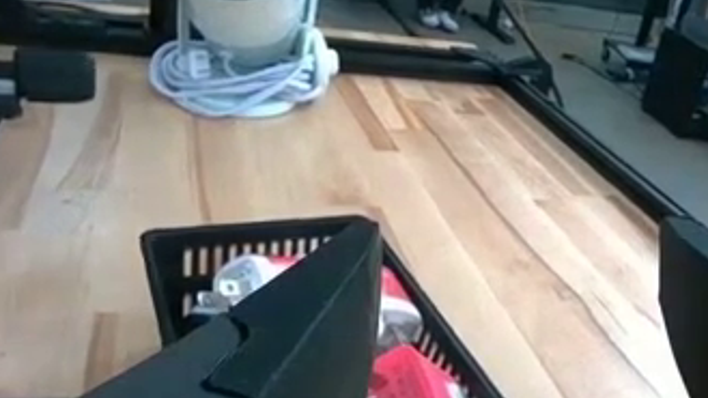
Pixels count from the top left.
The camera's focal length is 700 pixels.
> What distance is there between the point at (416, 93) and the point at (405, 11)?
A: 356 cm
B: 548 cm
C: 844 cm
A
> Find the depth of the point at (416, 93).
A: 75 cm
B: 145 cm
A
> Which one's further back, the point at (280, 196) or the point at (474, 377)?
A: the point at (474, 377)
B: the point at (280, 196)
B
